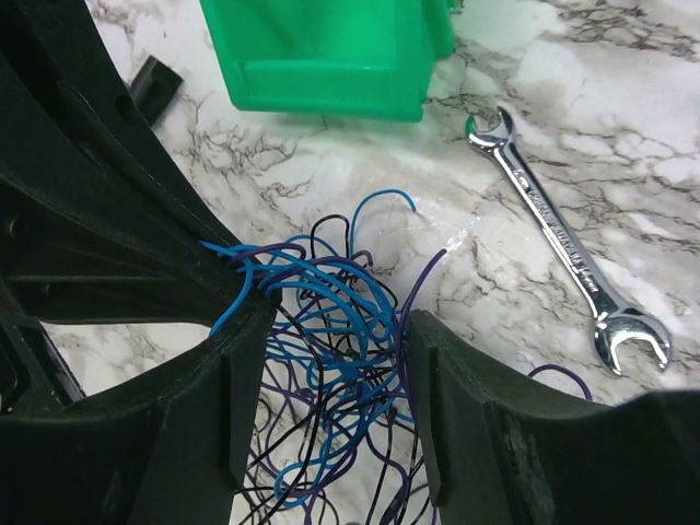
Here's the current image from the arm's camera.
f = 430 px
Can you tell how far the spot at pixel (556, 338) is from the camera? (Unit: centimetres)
20.0 cm

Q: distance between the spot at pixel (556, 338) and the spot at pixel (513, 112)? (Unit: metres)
0.120 m

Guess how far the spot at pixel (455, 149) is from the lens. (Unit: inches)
9.3 in

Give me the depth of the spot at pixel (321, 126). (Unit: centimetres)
27.1 cm

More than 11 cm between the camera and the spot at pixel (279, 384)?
Yes

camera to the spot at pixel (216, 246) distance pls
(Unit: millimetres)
139 mm

